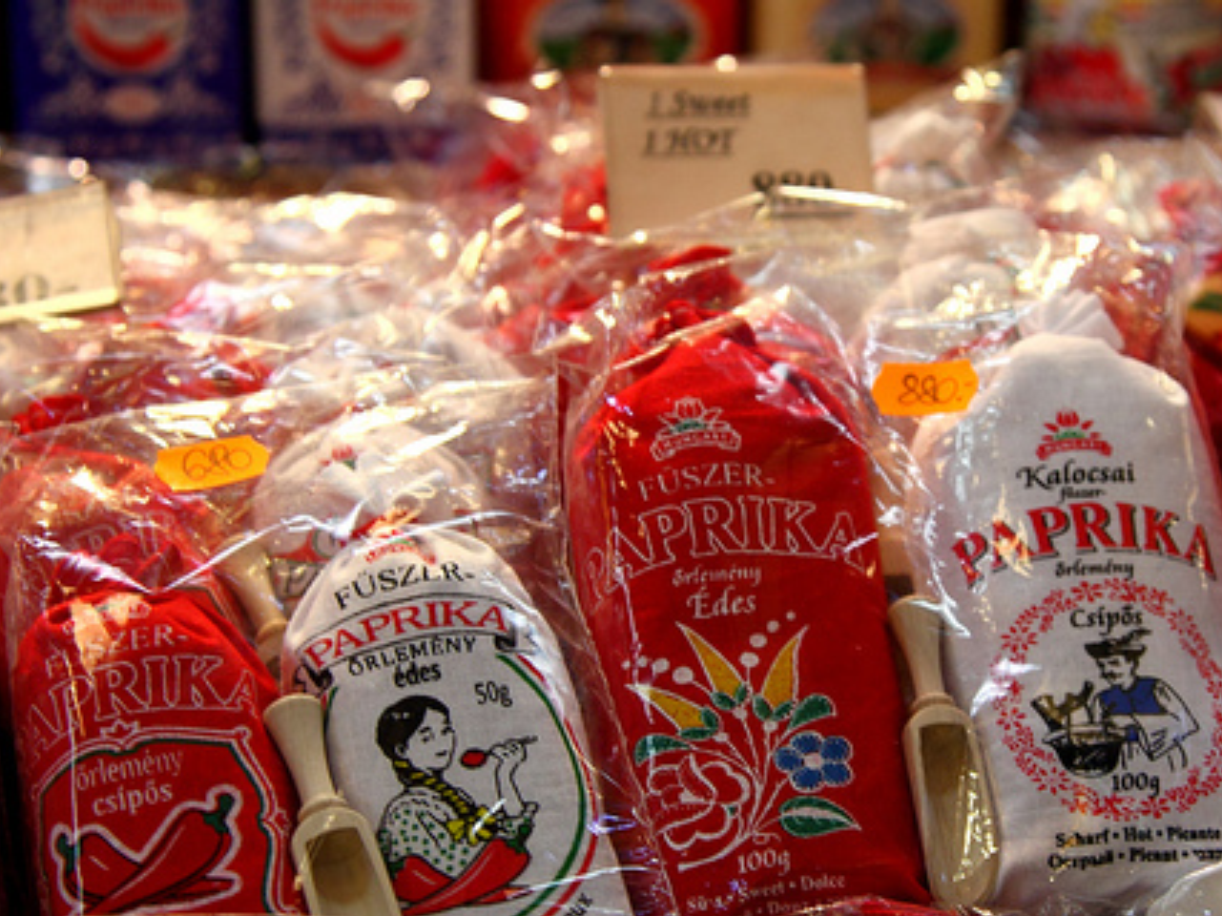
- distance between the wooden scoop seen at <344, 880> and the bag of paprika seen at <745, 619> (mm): 110
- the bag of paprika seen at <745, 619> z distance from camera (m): 0.56
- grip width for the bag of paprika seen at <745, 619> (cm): 7
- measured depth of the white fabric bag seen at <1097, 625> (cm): 57
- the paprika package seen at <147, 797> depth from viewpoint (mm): 522
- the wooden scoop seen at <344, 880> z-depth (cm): 53
